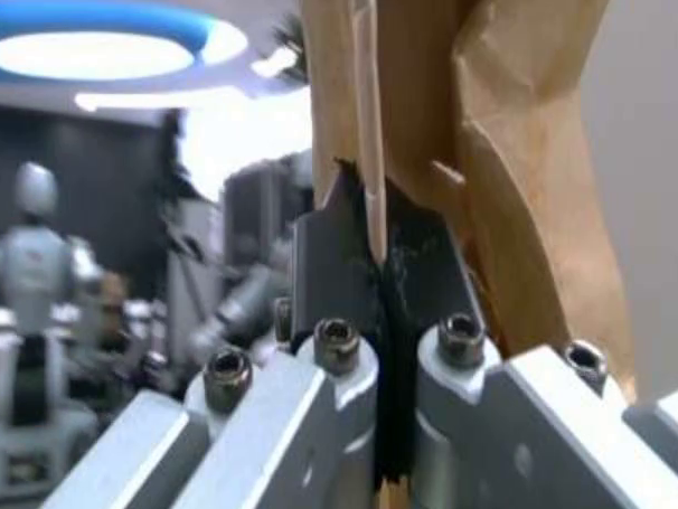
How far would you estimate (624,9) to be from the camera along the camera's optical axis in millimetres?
1713

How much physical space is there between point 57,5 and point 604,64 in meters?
4.835

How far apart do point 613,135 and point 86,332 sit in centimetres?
241.4

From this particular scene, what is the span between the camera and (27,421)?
7.206ft

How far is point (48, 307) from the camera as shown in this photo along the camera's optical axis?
244.9 centimetres

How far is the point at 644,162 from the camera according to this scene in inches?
66.69

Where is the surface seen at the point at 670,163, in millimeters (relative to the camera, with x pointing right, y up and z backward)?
(980, 204, -1640)

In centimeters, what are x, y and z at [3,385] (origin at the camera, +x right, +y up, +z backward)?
(-138.0, -40.4, -219.0)

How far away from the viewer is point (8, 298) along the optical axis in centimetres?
235.3

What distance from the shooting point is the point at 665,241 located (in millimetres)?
1659

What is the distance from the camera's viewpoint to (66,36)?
5.058 metres

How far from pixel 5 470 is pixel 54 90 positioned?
166.98 inches

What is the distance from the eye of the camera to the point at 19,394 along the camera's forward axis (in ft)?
7.239

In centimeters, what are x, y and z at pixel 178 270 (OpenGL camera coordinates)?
(-70.4, -4.9, -234.9)

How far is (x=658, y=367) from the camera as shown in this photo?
5.523 feet
